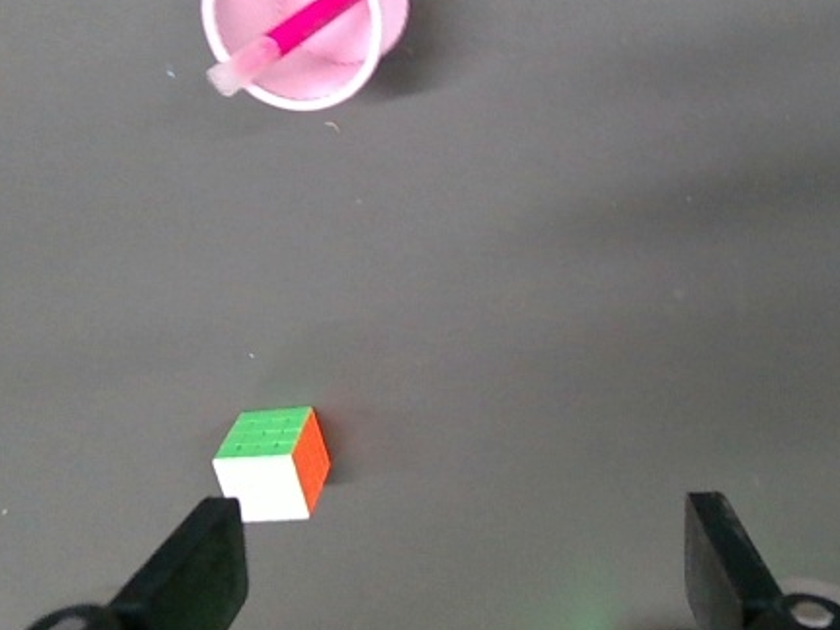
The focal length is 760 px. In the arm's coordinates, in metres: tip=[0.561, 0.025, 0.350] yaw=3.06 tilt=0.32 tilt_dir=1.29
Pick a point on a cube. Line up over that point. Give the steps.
Cube: pixel (273, 463)
Where the gripper would land: (533, 138)
Offset right in the image ≈ -0.189 m
Offset up in the image ≈ -0.226 m
Image right, in the arm's axes = (cos(yaw), sin(yaw)) = (cos(3.06), sin(3.06)) = (-0.997, 0.082)
Image up, in the arm's axes = (-sin(yaw), cos(yaw)) = (-0.082, -0.997)
Move = offset right × image right + offset up × image up = -0.189 × (-0.997, 0.082) + (-0.226) × (-0.082, -0.997) = (0.207, 0.210) m
Target = tip + move = (0.561, 0.025) + (0.207, 0.210) = (0.768, 0.235) m
Length of the move = √(0.207² + 0.210²) = 0.295 m
Lined up to begin with (within 0.02 m)? 0.295 ≥ 0.02, so no
